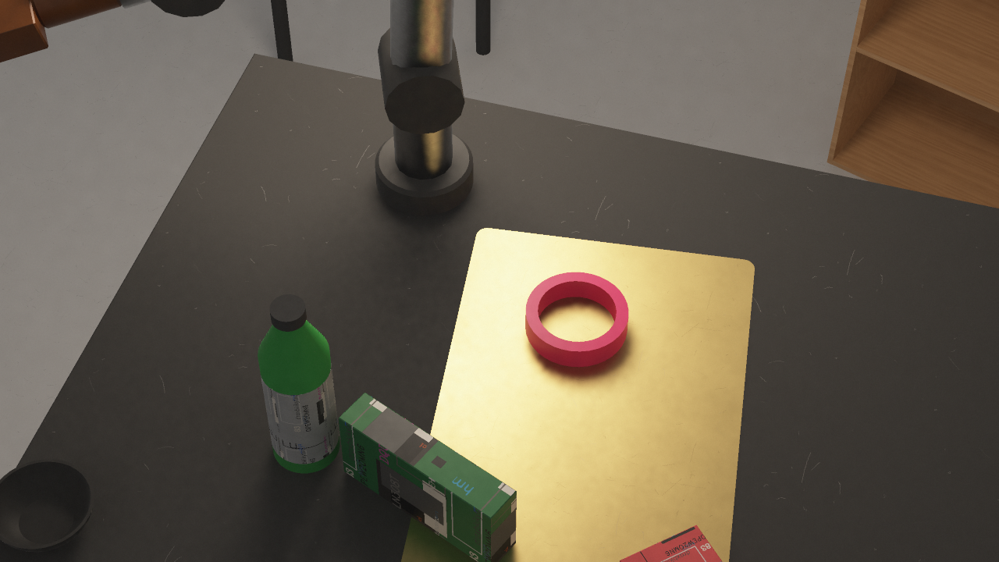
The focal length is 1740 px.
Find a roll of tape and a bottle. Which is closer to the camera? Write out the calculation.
Roll of tape: at (574, 349), depth ≈ 164.6 cm
Bottle: at (298, 389), depth ≈ 148.7 cm
Compare the depths: 148.7 < 164.6
Answer: bottle
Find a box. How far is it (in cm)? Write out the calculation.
Location: (428, 480)
Edge pixels: (339, 420), (515, 538)
Apparent size = √((515 - 339)² + (538 - 420)²) = 212 px
True size ≈ 18.5 cm
Depth = focal length × true size / apparent size = 1740 × 18.5 / 212 = 151.8 cm
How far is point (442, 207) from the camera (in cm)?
178.2
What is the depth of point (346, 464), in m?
1.569
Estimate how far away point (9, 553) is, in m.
1.526
